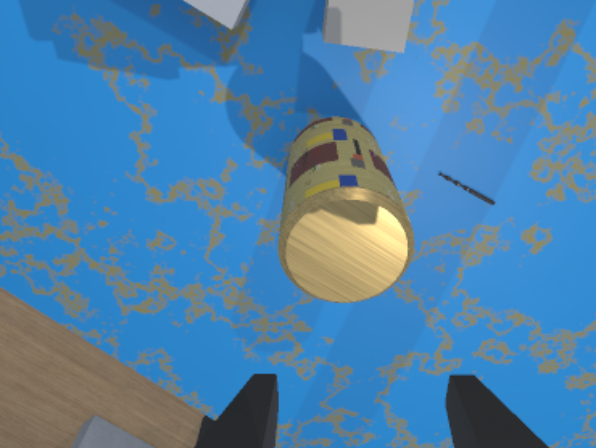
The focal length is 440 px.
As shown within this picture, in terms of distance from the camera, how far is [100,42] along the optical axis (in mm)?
279

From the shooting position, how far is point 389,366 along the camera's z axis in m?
0.414

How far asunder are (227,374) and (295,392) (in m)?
0.068

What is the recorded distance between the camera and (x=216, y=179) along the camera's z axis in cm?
32.3

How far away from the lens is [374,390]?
0.430 meters

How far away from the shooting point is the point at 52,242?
0.354 metres

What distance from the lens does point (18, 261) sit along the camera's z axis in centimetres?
36.4

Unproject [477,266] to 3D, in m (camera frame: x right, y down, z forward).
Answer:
(0.150, 0.036, 0.355)

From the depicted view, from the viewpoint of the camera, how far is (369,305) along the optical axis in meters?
0.378

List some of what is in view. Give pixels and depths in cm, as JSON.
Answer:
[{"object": "can", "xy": [342, 215], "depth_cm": 19.6}, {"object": "cube", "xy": [369, 0], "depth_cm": 22.2}]

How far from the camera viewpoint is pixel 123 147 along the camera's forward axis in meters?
0.313

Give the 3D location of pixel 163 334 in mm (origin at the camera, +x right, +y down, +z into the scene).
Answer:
(-118, 98, 399)
